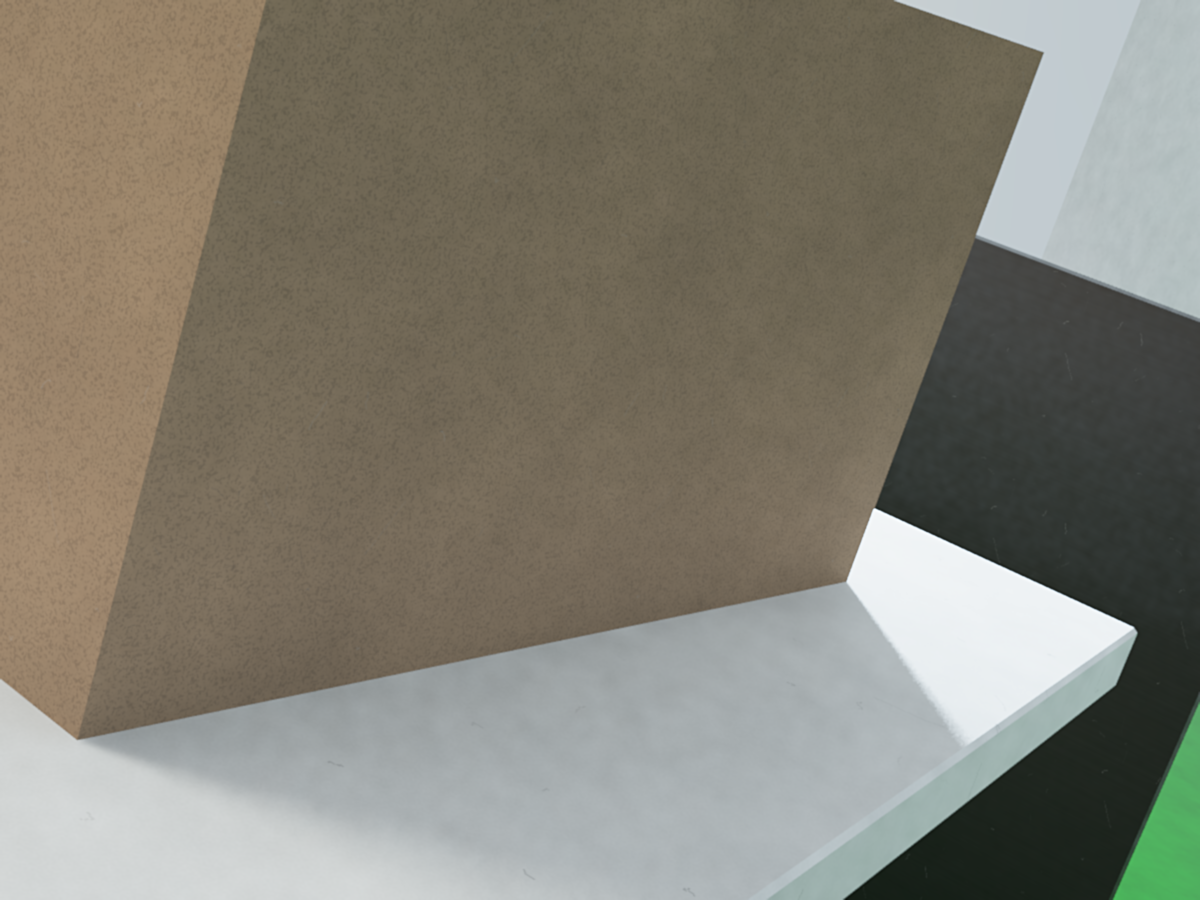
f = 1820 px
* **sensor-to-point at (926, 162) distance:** 64.3 centimetres
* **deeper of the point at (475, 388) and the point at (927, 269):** The point at (927, 269)
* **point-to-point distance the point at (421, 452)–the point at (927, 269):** 26.4 centimetres
